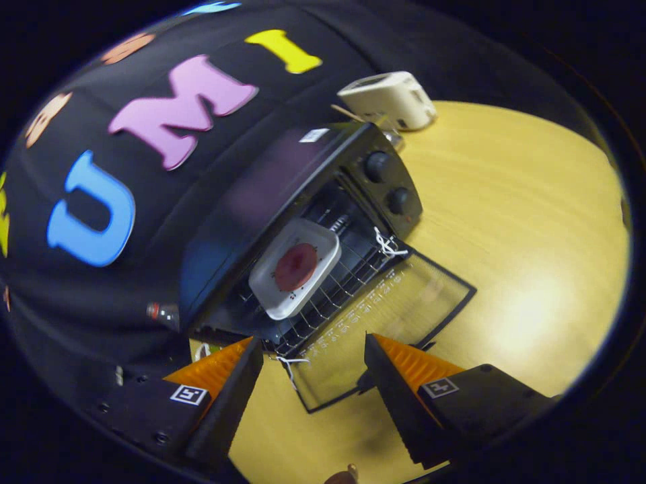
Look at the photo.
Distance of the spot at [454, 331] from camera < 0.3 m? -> Yes
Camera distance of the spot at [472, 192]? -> 0.298 m
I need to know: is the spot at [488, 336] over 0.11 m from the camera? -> Yes
